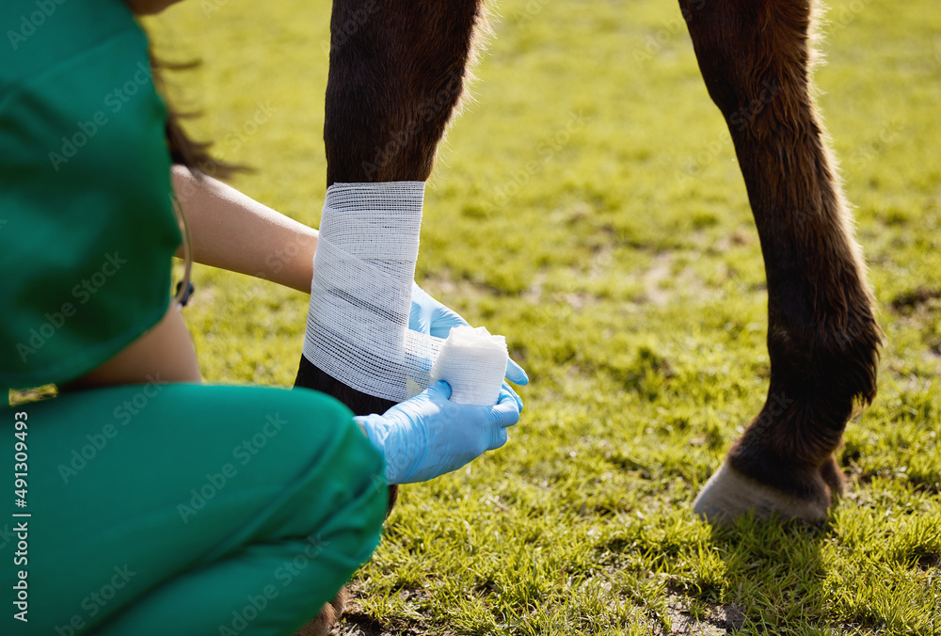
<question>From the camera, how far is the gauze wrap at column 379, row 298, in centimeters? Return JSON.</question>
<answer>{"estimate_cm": 101}</answer>
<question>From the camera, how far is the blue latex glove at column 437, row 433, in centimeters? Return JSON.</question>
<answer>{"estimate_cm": 95}</answer>
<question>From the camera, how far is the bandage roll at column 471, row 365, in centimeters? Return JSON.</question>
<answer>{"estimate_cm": 98}</answer>
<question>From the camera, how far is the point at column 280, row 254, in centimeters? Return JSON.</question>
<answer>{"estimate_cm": 115}</answer>
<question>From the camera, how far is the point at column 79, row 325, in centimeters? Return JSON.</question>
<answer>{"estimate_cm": 79}</answer>
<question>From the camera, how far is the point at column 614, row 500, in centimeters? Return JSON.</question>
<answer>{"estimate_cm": 129}</answer>
